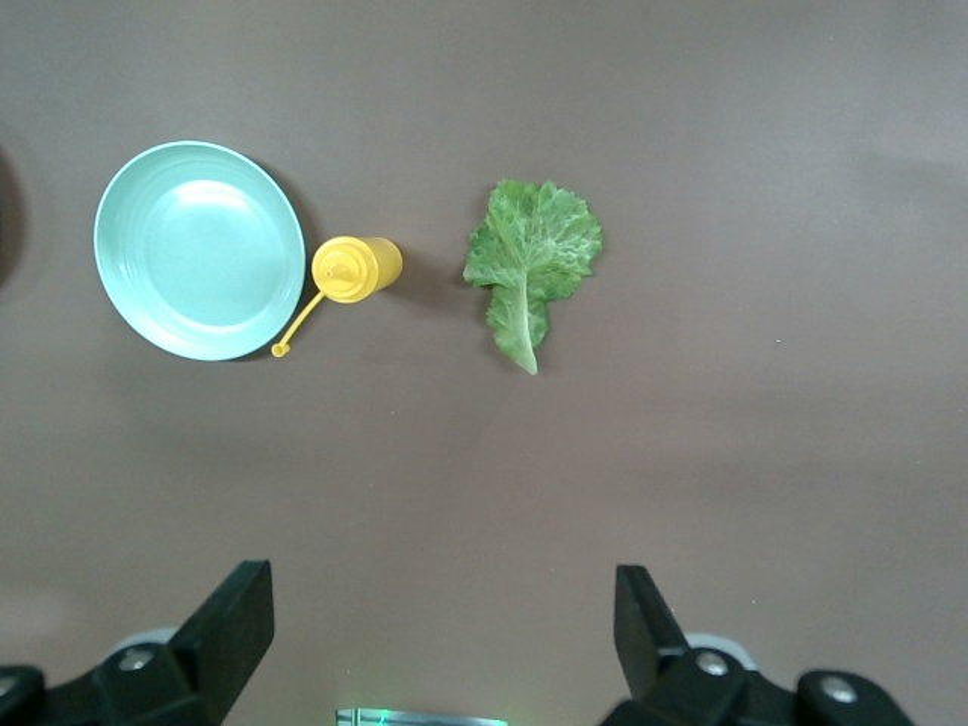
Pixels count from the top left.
Relative to the green lettuce leaf located at (531,259), the mint-green plate located at (197,250) is, in the camera's directions, 32 cm left, 1 cm up and 3 cm forward.
Left/right direction to push the yellow squeeze bottle to the mint-green plate located at (197,250): left.
